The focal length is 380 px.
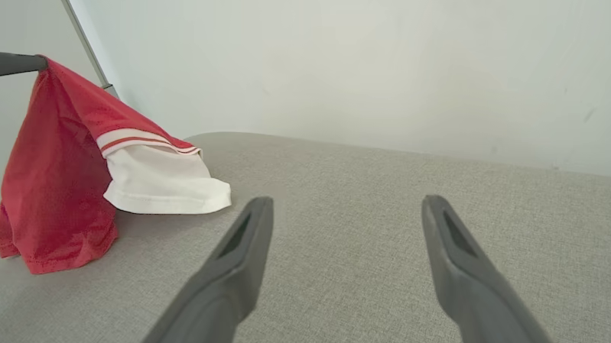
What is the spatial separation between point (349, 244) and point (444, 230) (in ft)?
0.726

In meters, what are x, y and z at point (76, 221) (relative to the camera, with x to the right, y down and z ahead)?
(-0.231, 0.051, 0.410)

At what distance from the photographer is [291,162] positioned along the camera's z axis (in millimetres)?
466

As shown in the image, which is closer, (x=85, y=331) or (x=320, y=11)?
(x=85, y=331)

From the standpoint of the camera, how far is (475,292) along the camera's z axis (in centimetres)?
7.3

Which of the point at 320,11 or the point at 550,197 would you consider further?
the point at 320,11

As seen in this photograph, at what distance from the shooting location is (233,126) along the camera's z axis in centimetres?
85.8

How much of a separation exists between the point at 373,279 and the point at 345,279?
0.021 metres

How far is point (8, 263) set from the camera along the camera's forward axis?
43.6 centimetres

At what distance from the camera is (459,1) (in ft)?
1.494

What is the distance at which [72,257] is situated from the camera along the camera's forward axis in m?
0.389

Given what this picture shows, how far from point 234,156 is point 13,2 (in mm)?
715

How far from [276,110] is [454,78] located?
36.4 centimetres

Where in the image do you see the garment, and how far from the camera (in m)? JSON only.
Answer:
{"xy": [63, 191], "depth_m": 0.397}

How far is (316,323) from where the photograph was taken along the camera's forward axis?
25.2 centimetres

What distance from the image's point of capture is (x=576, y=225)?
26.8 cm

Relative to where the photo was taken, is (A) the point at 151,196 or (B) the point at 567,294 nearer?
(B) the point at 567,294

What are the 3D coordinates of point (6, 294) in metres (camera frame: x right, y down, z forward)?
(-0.286, 0.118, 0.391)
